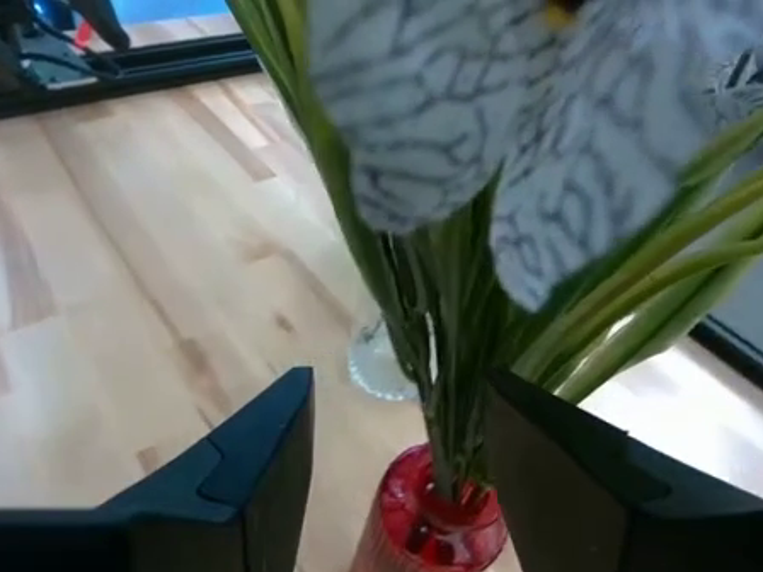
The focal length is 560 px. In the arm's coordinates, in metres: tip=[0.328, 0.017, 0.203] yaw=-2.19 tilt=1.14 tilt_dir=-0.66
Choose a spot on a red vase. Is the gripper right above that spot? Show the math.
Red vase: at (433, 521)
Spot straight below the gripper: (411, 395)
Error right in the picture ~ 0.024 m
Error up in the picture ~ 0.015 m, after correcting for the viewing angle (in raw pixels, the point is below the landing spot)
Picture right, in the arm's axes = (cos(yaw), sin(yaw)) = (cos(-2.19), sin(-2.19)) = (-0.580, -0.814)
Picture up, in the arm's axes = (-sin(yaw), cos(yaw)) = (0.814, -0.580)
Move = error right * picture right + error up * picture up = 0.024 * (-0.580, -0.814) + 0.015 * (0.814, -0.580) = (-0.002, -0.028) m
Target = tip + move = (0.328, 0.017) + (-0.002, -0.028) = (0.326, -0.011) m
Distance to move = sqrt((-0.002)**2 + (-0.028)**2) = 0.028 m
Lined up (within 0.02 m)? 0.028 >= 0.02, so no
